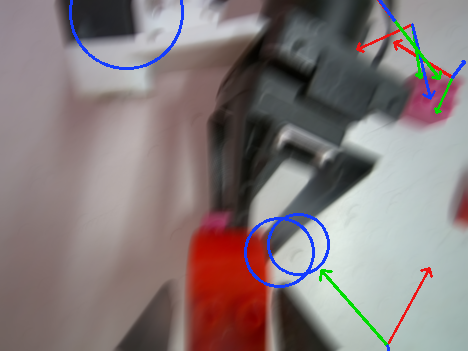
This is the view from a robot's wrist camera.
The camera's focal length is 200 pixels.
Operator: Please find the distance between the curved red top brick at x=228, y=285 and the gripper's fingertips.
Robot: approx. 2.7 cm
